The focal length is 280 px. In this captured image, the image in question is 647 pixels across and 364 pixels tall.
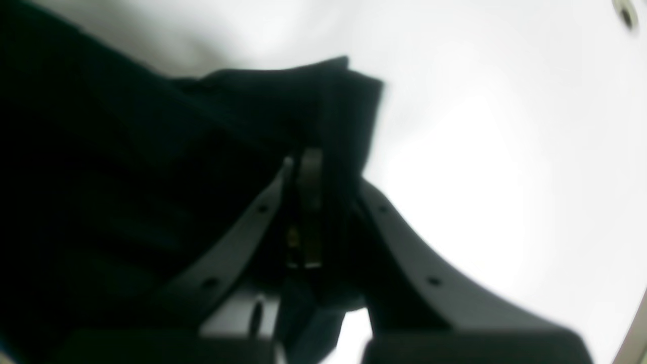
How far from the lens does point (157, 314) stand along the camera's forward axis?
0.158 feet
